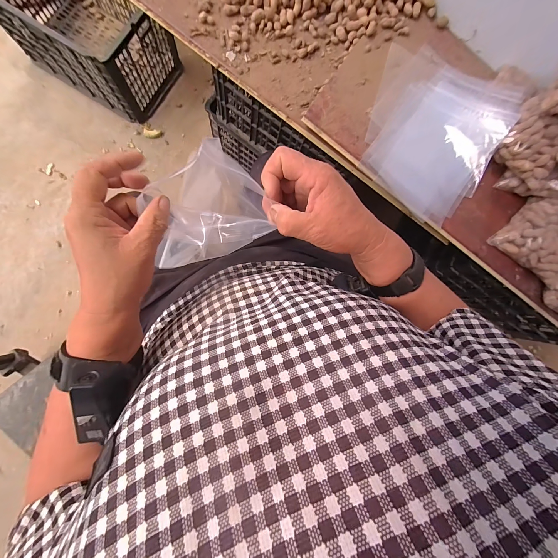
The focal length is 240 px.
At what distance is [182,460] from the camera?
14.8 centimetres

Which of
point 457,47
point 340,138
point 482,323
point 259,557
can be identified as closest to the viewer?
point 259,557

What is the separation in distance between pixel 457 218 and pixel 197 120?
103.6 cm

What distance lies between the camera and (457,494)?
12.0 cm

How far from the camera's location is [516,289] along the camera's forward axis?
532mm

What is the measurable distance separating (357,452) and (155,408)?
137 millimetres

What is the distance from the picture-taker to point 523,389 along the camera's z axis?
17.2cm

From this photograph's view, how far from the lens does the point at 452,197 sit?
0.505 m

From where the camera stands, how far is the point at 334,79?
1.601 feet

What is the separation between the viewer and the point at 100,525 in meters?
0.138

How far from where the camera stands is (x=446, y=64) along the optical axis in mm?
534

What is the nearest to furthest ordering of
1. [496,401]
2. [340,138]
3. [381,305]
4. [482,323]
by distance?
[496,401] → [381,305] → [482,323] → [340,138]

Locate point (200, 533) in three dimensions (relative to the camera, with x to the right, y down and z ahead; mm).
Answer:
(-42, 135, 128)

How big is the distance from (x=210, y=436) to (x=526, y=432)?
0.614 ft

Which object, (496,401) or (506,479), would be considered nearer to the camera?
(506,479)

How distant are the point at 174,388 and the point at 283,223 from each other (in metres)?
0.159

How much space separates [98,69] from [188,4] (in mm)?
496

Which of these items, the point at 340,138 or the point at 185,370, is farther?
the point at 340,138

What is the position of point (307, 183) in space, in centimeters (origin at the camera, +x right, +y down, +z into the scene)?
(2.5, -8.5, 21.3)

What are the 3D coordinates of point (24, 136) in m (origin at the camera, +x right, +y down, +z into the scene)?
(-0.988, -0.552, 0.937)

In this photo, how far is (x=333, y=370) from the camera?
0.557 feet

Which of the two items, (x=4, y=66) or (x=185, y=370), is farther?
(x=4, y=66)
